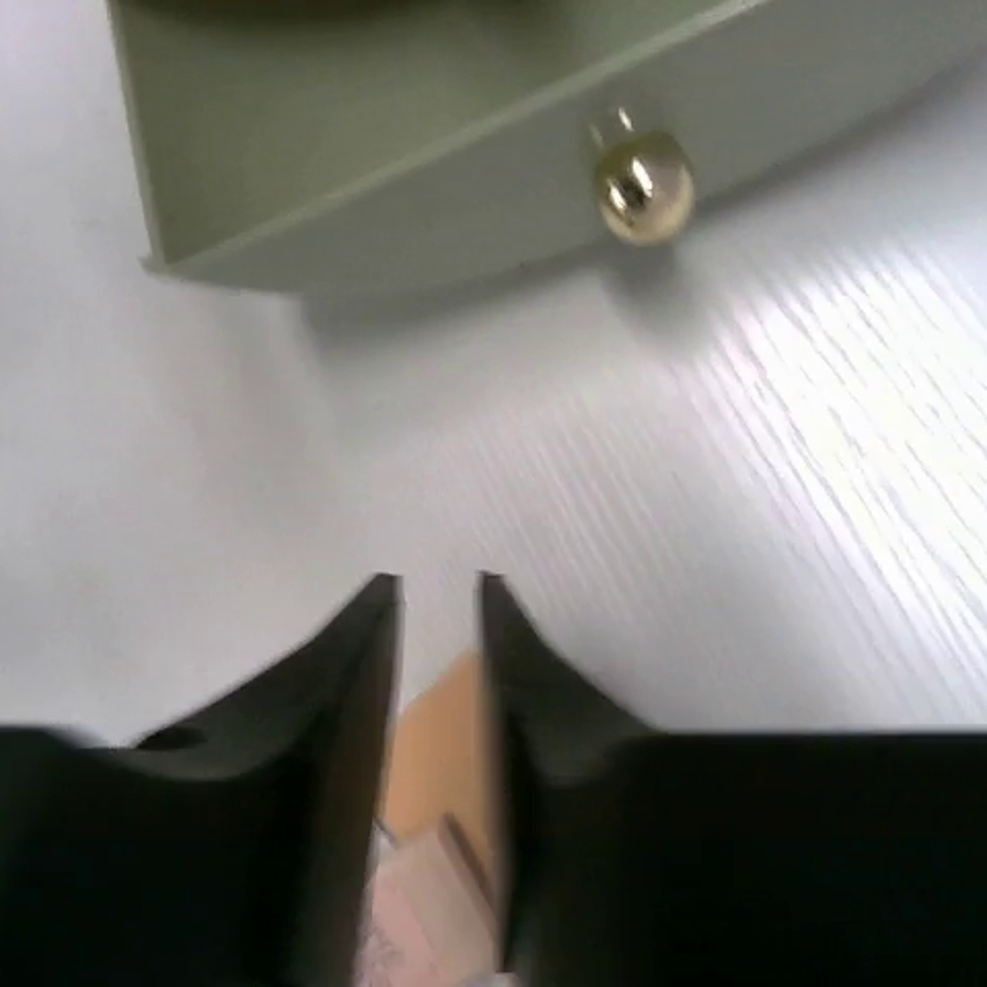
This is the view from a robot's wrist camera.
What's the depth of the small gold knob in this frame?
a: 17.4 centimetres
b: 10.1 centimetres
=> a
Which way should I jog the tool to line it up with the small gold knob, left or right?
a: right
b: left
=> a
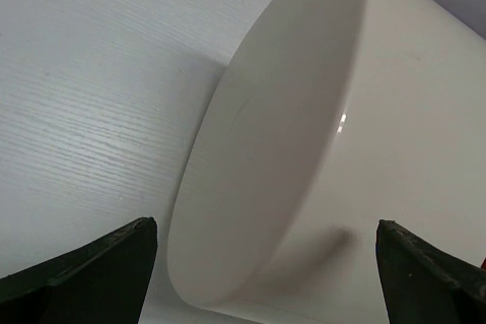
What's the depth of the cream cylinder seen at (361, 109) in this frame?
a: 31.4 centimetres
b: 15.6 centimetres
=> b
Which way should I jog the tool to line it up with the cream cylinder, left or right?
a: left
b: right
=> b
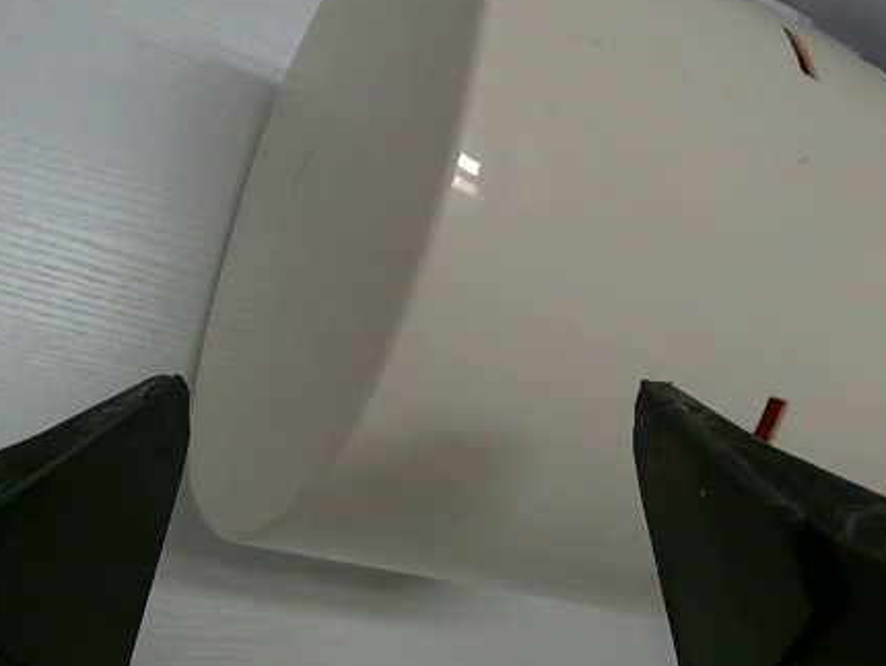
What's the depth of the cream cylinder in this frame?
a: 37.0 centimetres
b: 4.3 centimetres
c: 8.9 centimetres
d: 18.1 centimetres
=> d
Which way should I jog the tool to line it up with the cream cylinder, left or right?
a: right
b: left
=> a
